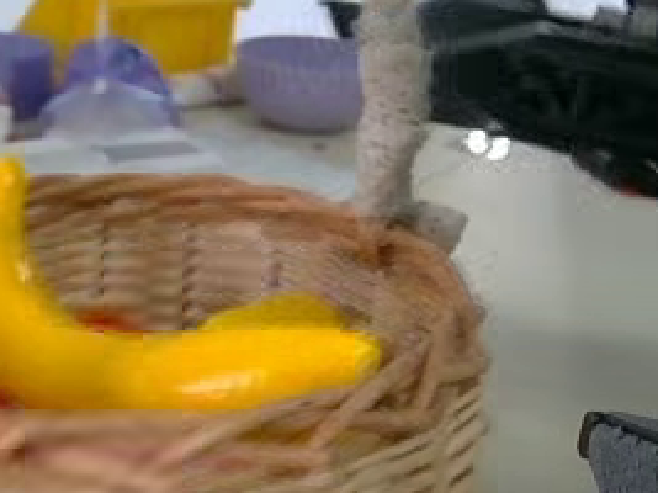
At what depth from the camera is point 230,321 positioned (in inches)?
12.53

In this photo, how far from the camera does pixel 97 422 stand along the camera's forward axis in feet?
0.630

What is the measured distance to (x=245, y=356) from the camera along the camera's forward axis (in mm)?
243

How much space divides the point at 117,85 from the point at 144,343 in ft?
1.457

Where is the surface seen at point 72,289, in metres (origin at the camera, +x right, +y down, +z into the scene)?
(-0.097, 0.016, 0.366)

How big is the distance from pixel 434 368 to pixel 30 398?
0.388 feet

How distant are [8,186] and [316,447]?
0.557 feet

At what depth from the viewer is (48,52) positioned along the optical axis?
770 millimetres

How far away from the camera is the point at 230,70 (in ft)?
2.838

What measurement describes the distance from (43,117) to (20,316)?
1.381 ft

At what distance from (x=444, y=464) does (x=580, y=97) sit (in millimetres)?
136

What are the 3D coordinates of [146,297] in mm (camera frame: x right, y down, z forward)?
(-70, 20, 373)

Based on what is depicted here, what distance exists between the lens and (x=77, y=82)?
0.682 metres

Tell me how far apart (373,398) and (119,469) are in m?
0.060

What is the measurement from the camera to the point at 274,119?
80.6 centimetres

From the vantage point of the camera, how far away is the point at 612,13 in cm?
34.3

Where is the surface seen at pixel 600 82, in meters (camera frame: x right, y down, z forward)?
(0.082, -0.049, 0.323)

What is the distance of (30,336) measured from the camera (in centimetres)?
28.3
